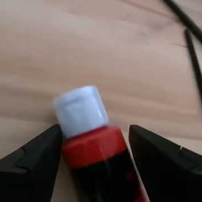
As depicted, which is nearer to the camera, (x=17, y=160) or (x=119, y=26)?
(x=17, y=160)

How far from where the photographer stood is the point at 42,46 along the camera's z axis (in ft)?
0.394

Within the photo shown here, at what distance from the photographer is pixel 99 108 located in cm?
10.0

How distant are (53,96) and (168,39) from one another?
0.126 meters

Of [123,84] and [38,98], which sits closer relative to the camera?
[38,98]

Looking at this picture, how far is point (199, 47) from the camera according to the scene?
198 millimetres

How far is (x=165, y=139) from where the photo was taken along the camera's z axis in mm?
85

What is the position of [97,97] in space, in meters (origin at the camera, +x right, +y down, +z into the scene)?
(-0.002, -0.002, 0.102)

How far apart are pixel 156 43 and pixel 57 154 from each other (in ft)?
0.436

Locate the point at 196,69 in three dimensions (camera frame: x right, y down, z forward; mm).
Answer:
(90, -30, 184)

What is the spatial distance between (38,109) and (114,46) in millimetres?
79

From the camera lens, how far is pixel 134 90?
14.5 cm

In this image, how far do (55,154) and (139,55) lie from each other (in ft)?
0.361

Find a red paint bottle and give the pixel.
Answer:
(92, 147)

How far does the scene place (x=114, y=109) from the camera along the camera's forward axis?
0.133 m

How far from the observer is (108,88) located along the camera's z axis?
135 millimetres

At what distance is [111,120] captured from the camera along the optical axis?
0.423 feet

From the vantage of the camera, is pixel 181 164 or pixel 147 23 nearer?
pixel 181 164

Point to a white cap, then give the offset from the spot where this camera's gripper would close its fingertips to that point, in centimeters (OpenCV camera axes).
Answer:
(78, 110), offset (-0.9, -1.5, -1.5)
